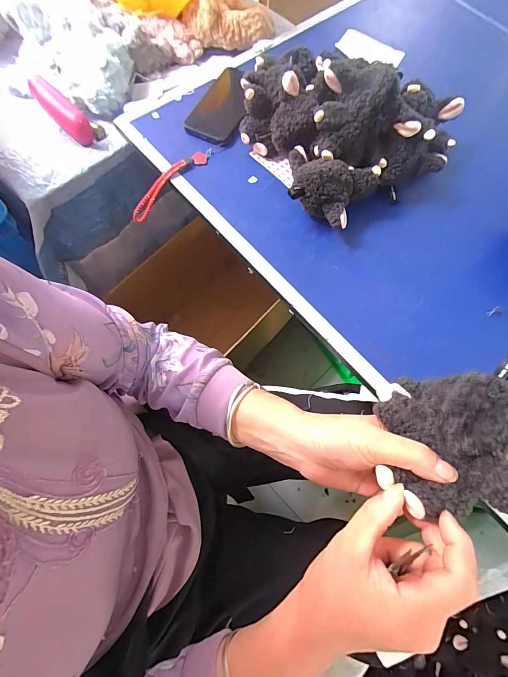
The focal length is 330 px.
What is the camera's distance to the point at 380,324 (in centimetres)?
43.2

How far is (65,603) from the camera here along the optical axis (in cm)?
23.2

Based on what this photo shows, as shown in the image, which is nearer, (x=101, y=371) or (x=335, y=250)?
(x=101, y=371)

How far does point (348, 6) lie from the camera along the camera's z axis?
0.667 meters

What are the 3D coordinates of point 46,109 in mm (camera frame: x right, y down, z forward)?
(-342, -378, 536)

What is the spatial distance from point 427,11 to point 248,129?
20.07 inches

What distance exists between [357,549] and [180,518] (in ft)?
0.772

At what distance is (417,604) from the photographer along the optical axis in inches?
7.77

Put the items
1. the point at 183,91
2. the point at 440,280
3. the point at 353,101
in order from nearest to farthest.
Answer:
the point at 353,101 → the point at 440,280 → the point at 183,91

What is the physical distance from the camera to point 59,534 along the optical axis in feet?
0.762

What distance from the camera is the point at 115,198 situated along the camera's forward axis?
1.997 ft

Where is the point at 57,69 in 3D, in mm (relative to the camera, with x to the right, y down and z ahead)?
(-321, -441, 533)

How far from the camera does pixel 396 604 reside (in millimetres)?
202

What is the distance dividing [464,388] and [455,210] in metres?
0.395

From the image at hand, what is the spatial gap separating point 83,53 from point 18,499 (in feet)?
2.223

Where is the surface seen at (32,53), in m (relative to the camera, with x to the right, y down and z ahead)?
(-0.383, -0.492, 0.562)

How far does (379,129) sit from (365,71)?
0.074 metres

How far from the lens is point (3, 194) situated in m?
0.508

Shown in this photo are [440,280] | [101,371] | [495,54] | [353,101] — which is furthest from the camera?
[495,54]

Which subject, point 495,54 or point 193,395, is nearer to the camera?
point 193,395

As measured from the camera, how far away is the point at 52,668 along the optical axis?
8.63 inches

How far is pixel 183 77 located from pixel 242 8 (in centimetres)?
15.6

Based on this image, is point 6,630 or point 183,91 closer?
point 6,630
